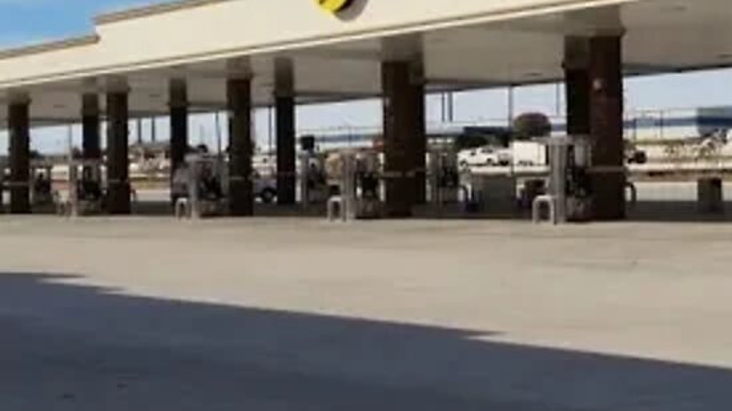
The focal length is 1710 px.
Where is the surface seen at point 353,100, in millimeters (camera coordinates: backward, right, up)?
(-79535, -582, 4874)

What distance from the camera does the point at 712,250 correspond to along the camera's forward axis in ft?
97.8

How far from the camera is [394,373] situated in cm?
1482

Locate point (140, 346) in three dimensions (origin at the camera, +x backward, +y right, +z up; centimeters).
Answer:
(-1808, -231, -145)

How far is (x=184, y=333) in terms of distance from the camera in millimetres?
19290

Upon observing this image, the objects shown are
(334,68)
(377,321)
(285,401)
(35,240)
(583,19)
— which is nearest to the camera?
(285,401)

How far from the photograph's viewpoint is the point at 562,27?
4131 centimetres

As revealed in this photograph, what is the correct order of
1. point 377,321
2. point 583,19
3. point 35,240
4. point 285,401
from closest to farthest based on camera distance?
point 285,401 < point 377,321 < point 583,19 < point 35,240

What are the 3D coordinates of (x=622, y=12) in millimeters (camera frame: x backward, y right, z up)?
(-38041, 5750, 4338)

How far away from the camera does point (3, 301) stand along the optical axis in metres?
25.2

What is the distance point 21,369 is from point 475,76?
4970cm

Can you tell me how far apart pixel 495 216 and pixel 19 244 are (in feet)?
42.4

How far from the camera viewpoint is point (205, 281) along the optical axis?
2763 cm

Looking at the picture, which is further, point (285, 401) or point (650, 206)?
point (650, 206)

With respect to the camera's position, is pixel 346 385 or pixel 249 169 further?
pixel 249 169

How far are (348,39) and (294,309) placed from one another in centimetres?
2385

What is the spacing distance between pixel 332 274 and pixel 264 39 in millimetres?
21471

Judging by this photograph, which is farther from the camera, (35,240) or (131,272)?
(35,240)

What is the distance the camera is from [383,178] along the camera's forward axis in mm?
48989

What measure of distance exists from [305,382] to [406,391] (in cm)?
120

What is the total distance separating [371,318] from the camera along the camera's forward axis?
19964mm

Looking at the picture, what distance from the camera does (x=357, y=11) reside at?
144ft

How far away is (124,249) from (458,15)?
9400 millimetres
